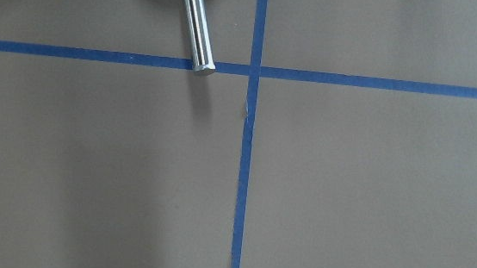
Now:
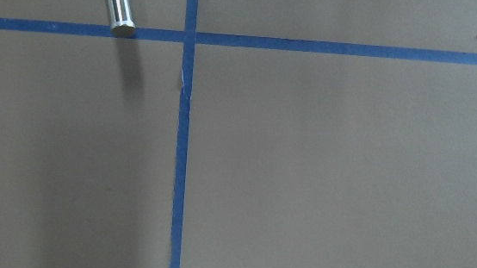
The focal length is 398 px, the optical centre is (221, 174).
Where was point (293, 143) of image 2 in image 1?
[344, 170]
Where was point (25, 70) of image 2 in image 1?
[104, 97]
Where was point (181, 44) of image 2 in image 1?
[246, 77]
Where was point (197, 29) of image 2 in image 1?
[262, 64]
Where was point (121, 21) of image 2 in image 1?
[204, 65]
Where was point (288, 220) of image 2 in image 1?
[337, 239]
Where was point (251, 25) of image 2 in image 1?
[311, 61]
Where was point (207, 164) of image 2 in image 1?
[266, 186]
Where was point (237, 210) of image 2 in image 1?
[291, 229]
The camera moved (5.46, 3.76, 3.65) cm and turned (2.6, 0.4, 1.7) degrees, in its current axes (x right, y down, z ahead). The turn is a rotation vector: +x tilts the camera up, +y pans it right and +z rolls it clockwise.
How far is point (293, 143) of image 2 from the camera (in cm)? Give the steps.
Same point in image 1: (344, 170)
Lens distortion: small
Without the rotation = (344, 170) rotated by (-2.6, -0.4, -1.7) degrees = (341, 184)
Disparity in x = 341 - 293 = 48 px
Pixels from centre = 341 - 221 = 120 px
Depth = (focal length · move right - pixels from centre · move ahead) / disparity = (398 · 5.46 - 120 · 3.65) / 48 = (2173.08 - 438) / 48 = 1735.08 / 48 = 36.1 cm
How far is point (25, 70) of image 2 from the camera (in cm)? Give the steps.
Same point in image 1: (104, 97)
Lens distortion: small
Without the rotation = (104, 97) rotated by (-2.6, -0.4, -1.7) degrees = (100, 119)
Disparity in x = 100 - 25 = 75 px
Pixels from centre = 100 - 221 = -121 px
Depth = (focal length · move right - pixels from centre · move ahead) / disparity = (398 · 5.46 - (-121) · 3.65) / 75 = (2173.08 - (-441.65)) / 75 = 2614.73 / 75 = 34.9 cm
